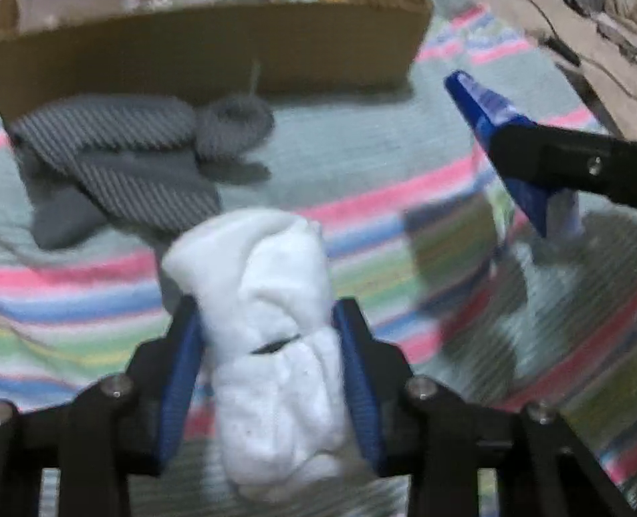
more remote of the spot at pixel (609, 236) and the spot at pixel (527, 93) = The spot at pixel (527, 93).
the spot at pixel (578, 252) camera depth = 20.2 centimetres.
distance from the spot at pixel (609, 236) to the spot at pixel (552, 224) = 11.5 centimetres.
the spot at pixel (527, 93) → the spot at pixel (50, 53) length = 37.7 centimetres.
